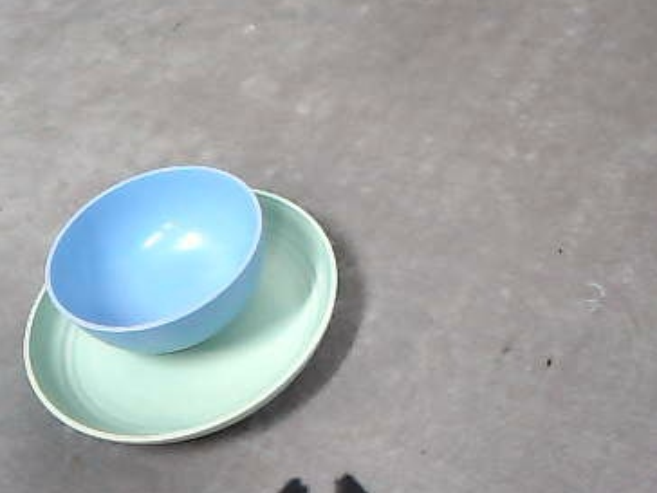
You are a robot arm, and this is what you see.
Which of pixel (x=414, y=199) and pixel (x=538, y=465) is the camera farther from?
pixel (x=414, y=199)
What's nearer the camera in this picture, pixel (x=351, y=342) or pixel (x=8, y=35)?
pixel (x=351, y=342)
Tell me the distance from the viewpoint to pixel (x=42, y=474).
46.2 centimetres
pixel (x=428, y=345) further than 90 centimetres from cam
nope
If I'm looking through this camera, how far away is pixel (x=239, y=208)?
50.7 centimetres
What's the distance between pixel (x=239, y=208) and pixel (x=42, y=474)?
19.6 centimetres
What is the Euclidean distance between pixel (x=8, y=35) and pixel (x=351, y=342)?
54.1 centimetres
